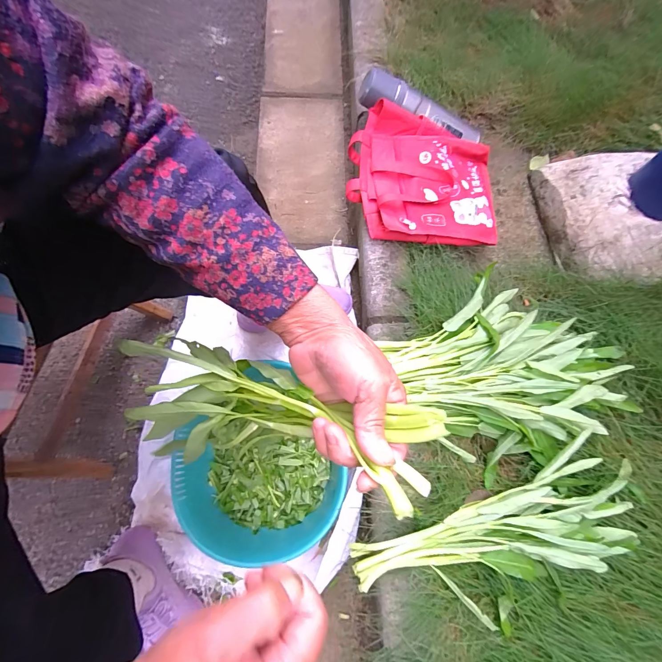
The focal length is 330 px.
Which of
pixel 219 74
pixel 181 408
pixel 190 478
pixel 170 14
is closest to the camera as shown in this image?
pixel 181 408

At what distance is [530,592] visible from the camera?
501mm

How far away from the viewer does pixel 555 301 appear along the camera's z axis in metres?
0.65

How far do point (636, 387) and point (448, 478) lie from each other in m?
0.37

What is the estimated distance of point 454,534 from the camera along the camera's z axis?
1.560ft

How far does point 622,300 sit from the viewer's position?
23.64 inches

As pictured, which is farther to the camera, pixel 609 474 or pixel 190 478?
pixel 190 478

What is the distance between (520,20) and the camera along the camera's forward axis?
876mm

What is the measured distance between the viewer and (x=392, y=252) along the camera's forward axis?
64.7 centimetres

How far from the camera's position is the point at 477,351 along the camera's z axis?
1.809ft

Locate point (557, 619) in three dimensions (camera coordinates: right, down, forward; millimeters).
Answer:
(339, 432, 497)

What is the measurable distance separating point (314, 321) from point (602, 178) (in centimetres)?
79.6

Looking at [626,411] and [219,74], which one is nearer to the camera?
[626,411]

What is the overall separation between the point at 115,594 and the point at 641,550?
29.25 inches

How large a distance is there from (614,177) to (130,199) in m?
0.89

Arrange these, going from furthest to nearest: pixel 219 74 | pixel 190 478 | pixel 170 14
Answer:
pixel 170 14, pixel 219 74, pixel 190 478

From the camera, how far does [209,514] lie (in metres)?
0.60

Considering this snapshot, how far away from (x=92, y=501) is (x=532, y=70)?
4.348 feet

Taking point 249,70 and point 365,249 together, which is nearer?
point 365,249

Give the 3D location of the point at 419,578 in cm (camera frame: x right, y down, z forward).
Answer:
(12.4, 34.7, 46.5)

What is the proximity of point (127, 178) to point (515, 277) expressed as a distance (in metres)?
0.72

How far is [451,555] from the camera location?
47.4cm

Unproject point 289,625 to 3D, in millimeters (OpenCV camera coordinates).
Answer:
(-23, 163, 184)
